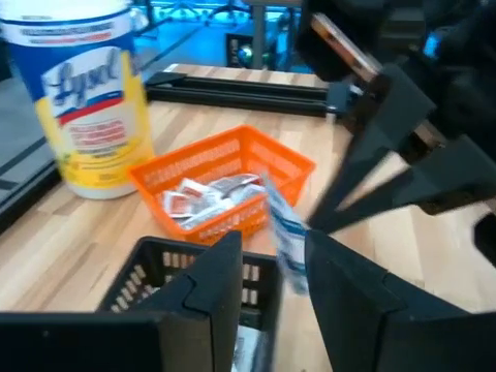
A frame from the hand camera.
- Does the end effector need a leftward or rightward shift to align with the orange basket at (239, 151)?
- The answer is left.
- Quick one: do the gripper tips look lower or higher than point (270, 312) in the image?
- The gripper tips are higher in the image.
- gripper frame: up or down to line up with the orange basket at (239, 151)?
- Go down.
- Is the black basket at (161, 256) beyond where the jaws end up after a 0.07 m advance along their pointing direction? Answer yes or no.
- Yes.
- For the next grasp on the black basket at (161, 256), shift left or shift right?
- Left, that's it.
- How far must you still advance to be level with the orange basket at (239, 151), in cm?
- Approximately 30.1 cm.
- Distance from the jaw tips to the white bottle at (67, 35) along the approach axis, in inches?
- Close to 8.1 in.
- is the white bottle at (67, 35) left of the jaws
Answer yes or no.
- Yes.
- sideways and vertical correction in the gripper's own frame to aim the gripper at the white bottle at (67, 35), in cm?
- The sideways and vertical offset from the gripper's axis to the white bottle at (67, 35) is 15.8 cm left and 8.1 cm up.
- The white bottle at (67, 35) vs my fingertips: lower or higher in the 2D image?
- The white bottle at (67, 35) is higher in the 2D image.
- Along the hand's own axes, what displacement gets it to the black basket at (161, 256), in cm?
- It's 7.6 cm left, 8.4 cm down and 13.2 cm forward in the gripper's frame.
